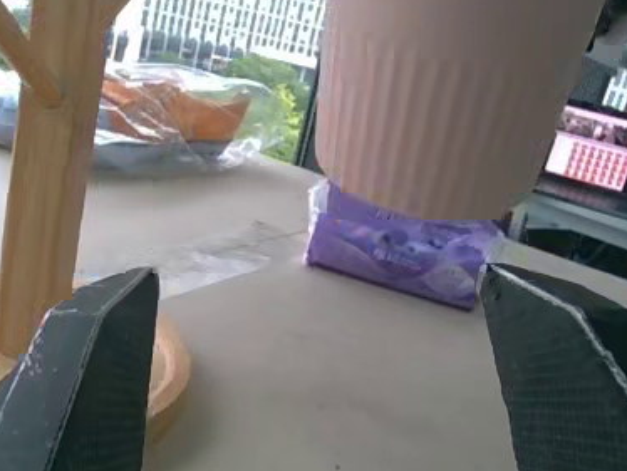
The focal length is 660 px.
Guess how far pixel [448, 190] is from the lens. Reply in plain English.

The camera sees pixel [448, 190] at a depth of 8.2 inches.

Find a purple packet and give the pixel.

[406, 252]

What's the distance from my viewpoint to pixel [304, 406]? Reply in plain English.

The range from the camera to pixel [304, 406] is 11.2 inches.

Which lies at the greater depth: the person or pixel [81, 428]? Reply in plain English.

I can't tell, because I don't see any person.

